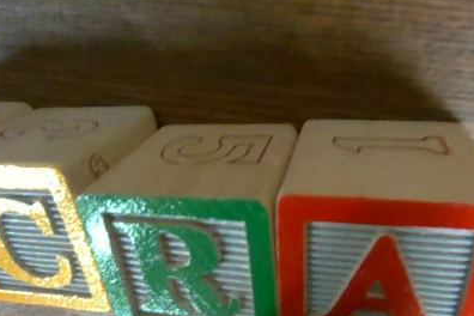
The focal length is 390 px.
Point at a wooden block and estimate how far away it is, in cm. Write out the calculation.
Location: (176, 217)
Edge pixels: (84, 220), (272, 236)
Size in the image = √((272 − 84)² + (236 − 220)²) = 189 px
Actual size ≈ 2.8 cm
Depth = focal length × actual size / size in the image = 390 × 2.8 / 189 = 5.8 cm
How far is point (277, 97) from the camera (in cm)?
7.7
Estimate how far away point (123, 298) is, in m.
0.064
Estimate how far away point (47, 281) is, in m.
0.069
